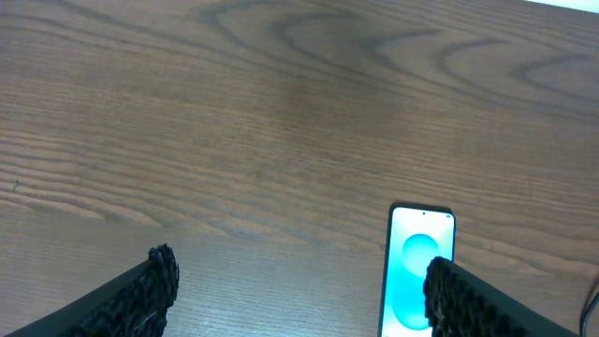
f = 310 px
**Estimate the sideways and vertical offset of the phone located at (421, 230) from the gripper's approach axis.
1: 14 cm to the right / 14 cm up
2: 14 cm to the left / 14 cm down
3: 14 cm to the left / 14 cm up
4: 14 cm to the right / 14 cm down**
4

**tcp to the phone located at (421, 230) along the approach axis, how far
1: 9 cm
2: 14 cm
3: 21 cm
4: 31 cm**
3

